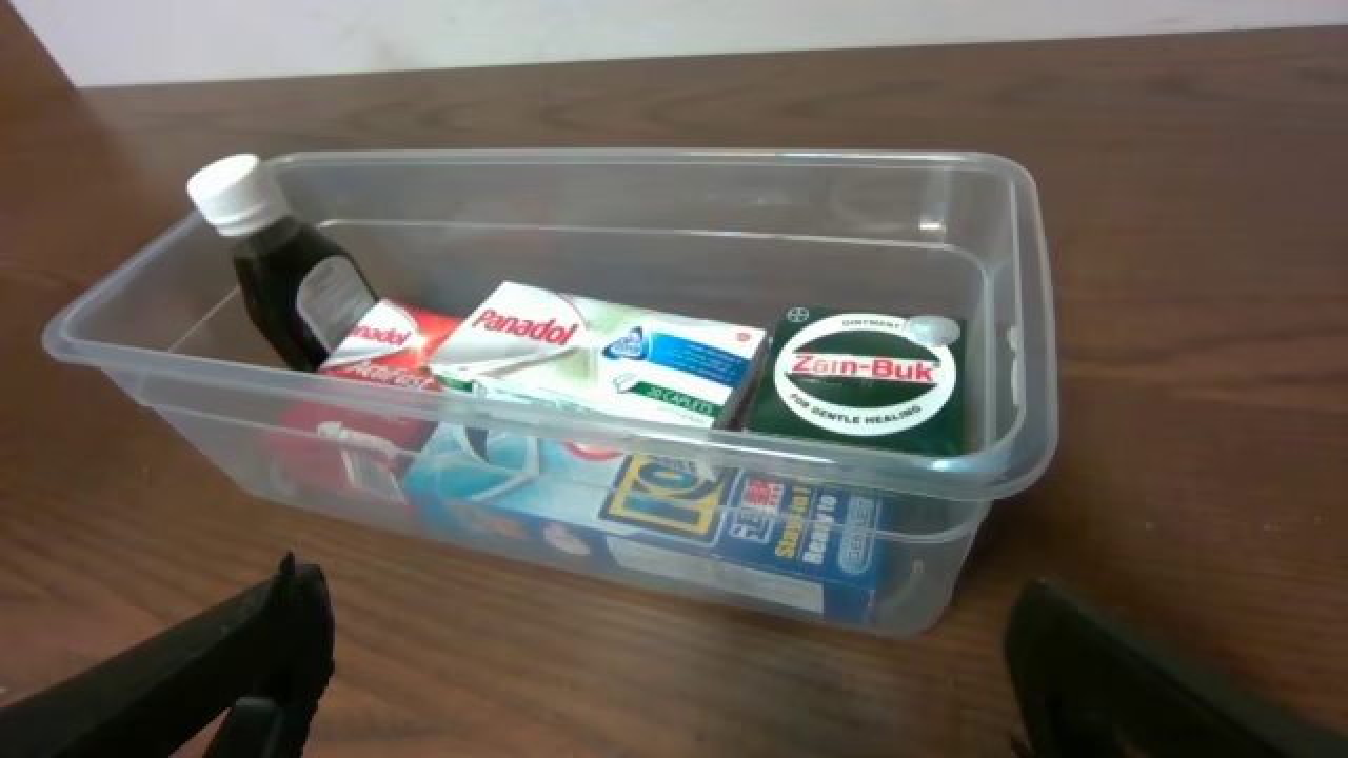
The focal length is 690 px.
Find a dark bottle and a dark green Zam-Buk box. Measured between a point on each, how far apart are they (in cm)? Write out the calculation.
Dark bottle: pixel (302, 281), depth ≈ 29.1 cm
Dark green Zam-Buk box: pixel (864, 371), depth ≈ 21.7 cm
Difference across the image ≈ 22.3 cm
Depth difference = 29.1 − 21.7 = 7.4 cm
Total distance = √(difference across the image² + depth difference²) = √(22.3² + 7.4²) = 23.5 cm
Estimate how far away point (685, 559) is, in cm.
21.8
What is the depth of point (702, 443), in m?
0.160
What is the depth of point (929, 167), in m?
0.225
